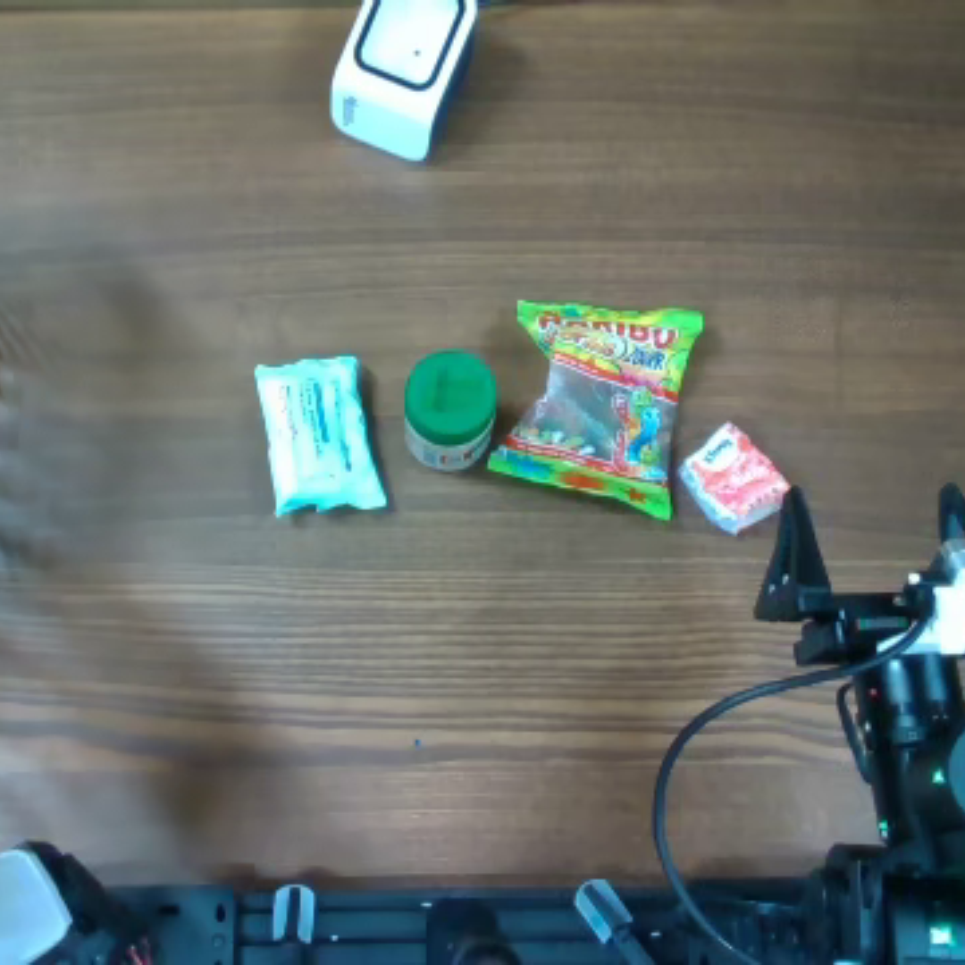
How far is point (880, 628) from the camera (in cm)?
67.6
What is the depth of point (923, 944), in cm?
62.3
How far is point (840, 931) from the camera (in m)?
0.708
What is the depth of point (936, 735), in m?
0.620
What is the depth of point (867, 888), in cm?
64.5
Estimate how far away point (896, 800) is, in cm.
66.2
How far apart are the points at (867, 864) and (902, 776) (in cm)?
5.1
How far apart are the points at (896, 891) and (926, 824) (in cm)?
3.9
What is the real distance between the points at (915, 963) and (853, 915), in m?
0.040
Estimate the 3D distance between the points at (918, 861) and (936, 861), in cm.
1.1
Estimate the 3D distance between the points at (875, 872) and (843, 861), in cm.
7.1
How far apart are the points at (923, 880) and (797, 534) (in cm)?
19.6
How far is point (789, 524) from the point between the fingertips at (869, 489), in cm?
5.6
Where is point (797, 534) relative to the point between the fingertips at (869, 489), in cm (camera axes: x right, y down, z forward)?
-5.5, 2.6, -3.5
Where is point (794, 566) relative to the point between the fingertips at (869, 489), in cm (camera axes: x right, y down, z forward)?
-6.2, 4.4, -5.1
